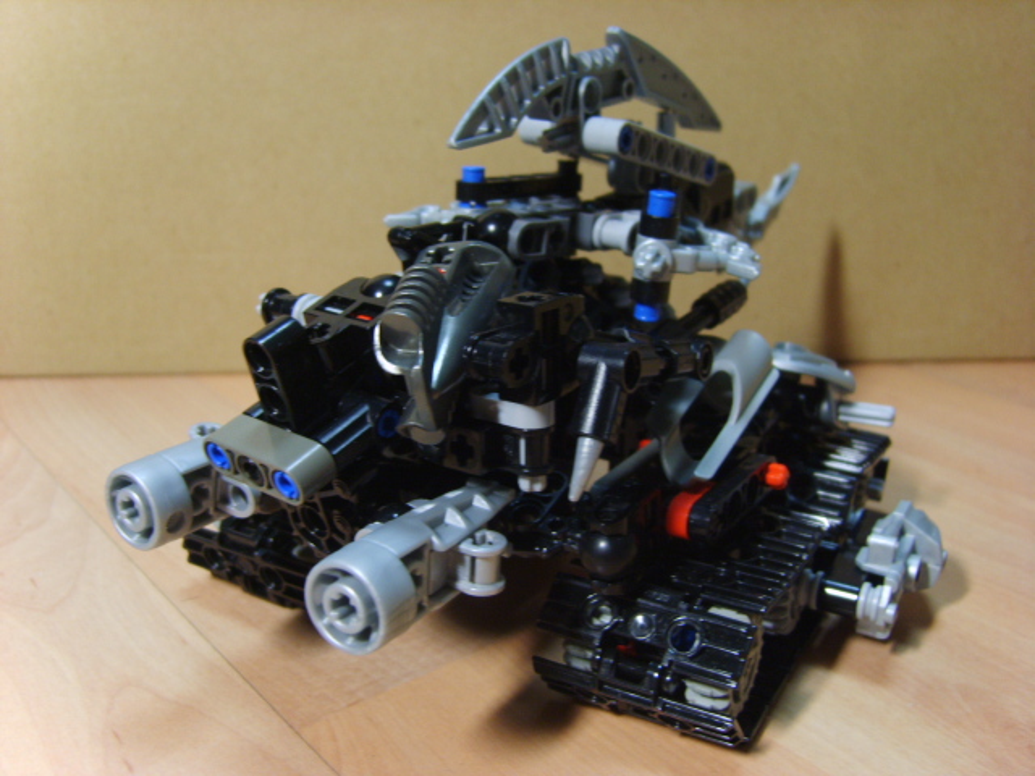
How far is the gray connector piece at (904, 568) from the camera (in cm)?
21.2
